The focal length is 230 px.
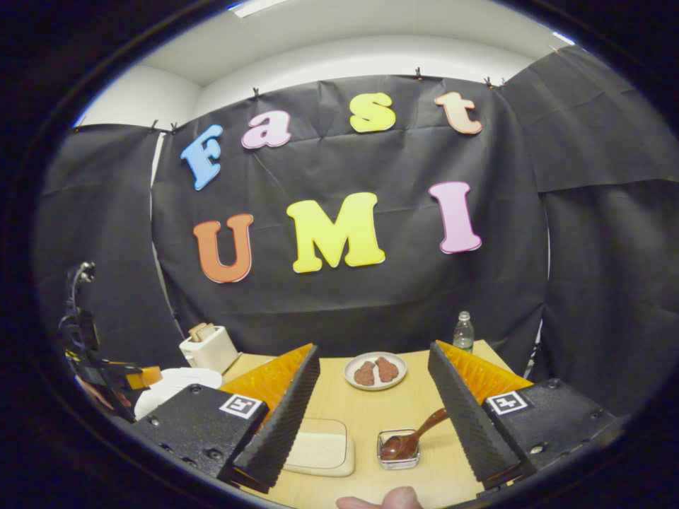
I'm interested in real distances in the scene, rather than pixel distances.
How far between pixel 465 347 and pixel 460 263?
39.9cm

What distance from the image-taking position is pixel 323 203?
2.851 ft

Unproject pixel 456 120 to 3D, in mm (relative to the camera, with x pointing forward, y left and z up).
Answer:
(749, -505, 709)

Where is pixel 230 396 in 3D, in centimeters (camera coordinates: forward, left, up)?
(6.6, 4.7, -6.4)

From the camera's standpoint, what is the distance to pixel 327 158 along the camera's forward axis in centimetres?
84.7

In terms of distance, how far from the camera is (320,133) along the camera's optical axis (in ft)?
2.743

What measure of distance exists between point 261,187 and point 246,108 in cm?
54.3

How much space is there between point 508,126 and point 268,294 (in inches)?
56.85

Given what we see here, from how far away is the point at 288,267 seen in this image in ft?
2.906

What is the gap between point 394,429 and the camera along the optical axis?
0.361 m

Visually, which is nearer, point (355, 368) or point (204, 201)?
point (355, 368)

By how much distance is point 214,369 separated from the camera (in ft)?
2.081

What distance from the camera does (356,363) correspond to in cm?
68.9

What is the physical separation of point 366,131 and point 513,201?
722 millimetres

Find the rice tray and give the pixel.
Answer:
[322,449]

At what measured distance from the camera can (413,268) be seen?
0.811 metres

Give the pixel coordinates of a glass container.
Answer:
(399,449)

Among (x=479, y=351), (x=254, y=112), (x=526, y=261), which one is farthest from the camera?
(x=254, y=112)

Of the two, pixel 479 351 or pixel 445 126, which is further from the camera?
pixel 445 126
